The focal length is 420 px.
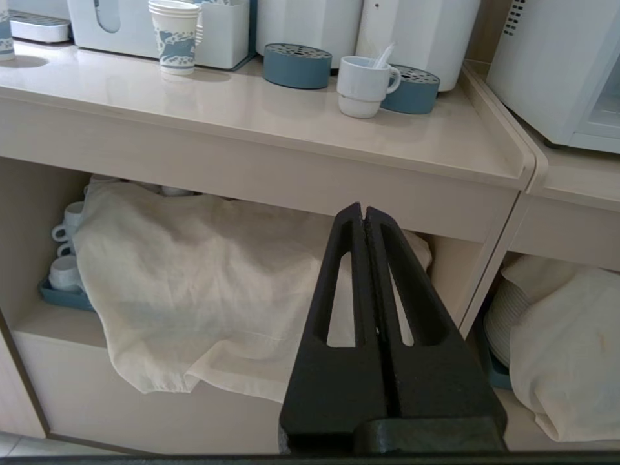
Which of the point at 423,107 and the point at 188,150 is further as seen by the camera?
the point at 423,107

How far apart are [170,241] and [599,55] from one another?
0.761 meters

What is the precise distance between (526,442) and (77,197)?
41.97 inches

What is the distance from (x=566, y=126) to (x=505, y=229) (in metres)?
0.180

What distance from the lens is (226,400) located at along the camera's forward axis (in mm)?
855

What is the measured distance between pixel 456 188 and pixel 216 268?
1.555ft

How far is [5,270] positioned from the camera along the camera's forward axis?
0.802 m

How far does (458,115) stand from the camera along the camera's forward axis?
70.5 centimetres

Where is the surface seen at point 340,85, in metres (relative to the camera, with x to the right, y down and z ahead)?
(0.043, -0.211, 0.611)

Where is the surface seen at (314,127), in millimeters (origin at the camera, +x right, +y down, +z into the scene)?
(6, -141, 571)

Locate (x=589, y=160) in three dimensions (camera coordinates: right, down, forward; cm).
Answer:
(41.2, -10.6, 60.6)

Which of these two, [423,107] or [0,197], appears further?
[0,197]

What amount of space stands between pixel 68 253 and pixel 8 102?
448 millimetres

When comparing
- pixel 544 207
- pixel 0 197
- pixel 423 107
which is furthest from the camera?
pixel 0 197

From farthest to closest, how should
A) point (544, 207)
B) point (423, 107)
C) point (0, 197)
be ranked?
point (0, 197), point (423, 107), point (544, 207)

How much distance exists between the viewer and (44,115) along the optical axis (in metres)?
0.570

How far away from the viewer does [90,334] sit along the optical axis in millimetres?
859

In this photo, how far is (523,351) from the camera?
77.5 centimetres

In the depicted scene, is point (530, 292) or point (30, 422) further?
point (30, 422)

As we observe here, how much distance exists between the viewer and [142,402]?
906 mm

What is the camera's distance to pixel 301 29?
774mm

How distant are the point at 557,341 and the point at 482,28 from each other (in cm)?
75.5

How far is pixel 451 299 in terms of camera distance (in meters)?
0.678
